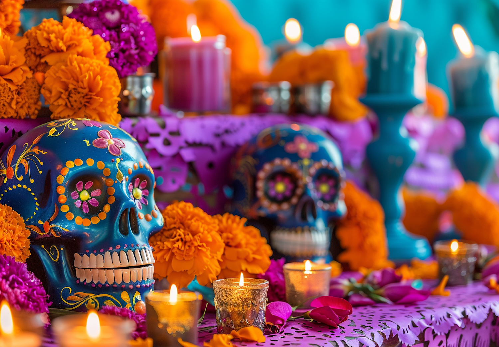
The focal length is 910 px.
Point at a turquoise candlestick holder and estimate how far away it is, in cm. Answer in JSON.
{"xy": [393, 170], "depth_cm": 114.5}
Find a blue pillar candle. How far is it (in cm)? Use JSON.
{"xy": [394, 59], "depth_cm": 113.3}
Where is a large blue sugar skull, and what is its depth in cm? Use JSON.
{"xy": [291, 189], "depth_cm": 99.3}
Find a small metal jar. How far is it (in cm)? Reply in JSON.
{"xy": [312, 98], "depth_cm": 116.8}
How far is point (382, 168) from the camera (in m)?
1.15
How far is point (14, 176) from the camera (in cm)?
80.6
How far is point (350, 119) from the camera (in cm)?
119.4
